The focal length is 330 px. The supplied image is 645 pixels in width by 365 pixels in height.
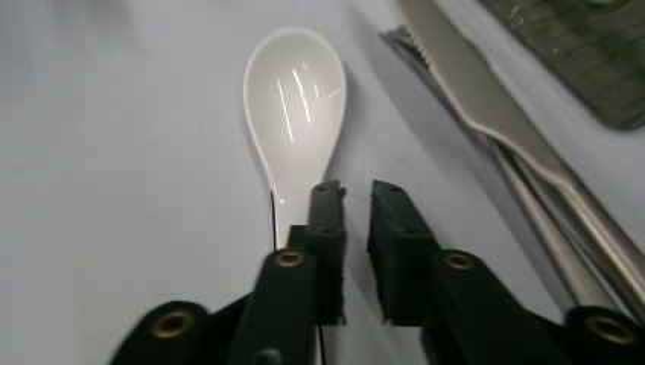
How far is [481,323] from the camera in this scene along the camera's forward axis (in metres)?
0.051

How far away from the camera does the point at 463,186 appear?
0.412 ft

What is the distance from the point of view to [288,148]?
0.462ft

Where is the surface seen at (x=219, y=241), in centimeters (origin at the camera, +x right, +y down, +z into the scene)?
(-4.0, 2.3, 13.0)

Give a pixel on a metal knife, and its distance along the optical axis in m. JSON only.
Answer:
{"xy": [486, 107], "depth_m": 0.115}

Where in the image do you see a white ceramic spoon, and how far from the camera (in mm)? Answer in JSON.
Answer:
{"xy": [297, 99], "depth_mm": 144}

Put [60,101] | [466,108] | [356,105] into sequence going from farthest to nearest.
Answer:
[60,101] > [356,105] > [466,108]

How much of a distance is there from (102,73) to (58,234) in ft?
0.279

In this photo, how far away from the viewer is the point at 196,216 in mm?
135

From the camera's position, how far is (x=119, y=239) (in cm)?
13.5

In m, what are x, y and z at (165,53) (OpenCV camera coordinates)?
(-0.081, -0.067, 0.171)

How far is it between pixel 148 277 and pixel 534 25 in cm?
18.7

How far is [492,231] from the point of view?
0.118 metres

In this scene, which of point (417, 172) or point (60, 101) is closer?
point (417, 172)

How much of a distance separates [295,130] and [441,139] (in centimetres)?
6.1

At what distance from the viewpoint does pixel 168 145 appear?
5.89 inches

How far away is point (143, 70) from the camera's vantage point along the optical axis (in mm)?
168

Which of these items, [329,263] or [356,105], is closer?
[329,263]

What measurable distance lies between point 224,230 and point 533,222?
0.378ft
